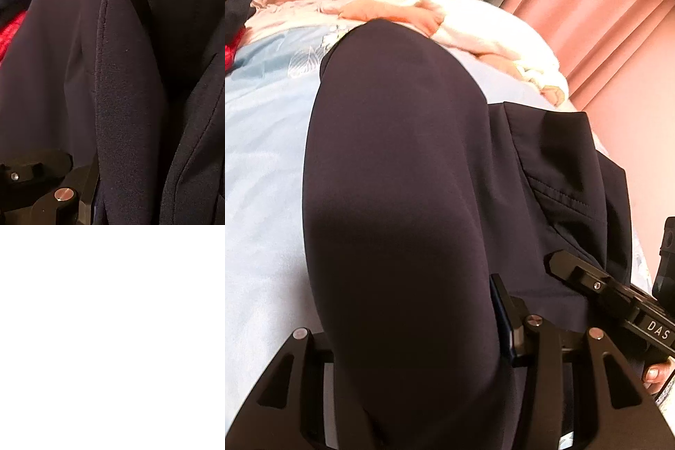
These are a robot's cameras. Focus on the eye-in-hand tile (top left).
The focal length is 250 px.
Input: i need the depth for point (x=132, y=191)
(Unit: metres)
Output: 0.072 m
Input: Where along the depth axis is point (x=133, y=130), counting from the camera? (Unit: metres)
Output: 0.074 m
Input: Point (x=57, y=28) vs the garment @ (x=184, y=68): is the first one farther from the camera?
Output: yes
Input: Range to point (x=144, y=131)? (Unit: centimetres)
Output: 7.4 cm
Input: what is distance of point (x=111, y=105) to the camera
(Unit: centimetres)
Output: 7.4 cm
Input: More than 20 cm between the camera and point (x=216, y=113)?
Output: no
